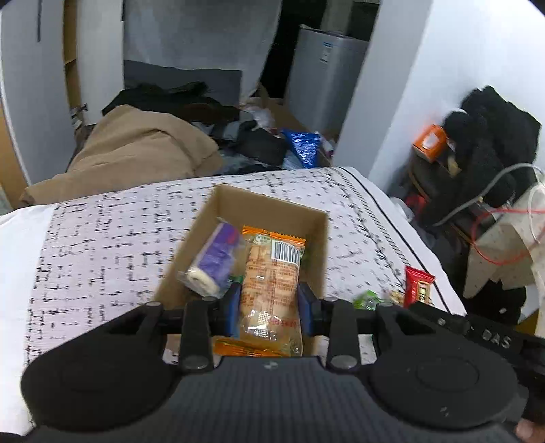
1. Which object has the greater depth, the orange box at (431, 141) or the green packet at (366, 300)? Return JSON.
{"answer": "orange box"}
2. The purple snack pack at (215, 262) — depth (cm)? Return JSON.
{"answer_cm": 27.9}
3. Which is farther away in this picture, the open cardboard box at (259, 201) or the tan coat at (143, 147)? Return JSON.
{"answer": "tan coat"}
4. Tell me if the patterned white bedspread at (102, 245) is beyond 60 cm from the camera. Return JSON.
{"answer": false}
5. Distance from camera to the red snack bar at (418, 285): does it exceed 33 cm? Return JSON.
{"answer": false}
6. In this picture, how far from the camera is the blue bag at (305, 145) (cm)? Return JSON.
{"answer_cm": 111.1}
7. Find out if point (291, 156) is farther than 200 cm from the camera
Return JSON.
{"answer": false}
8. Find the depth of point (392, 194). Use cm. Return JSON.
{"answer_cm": 96.8}
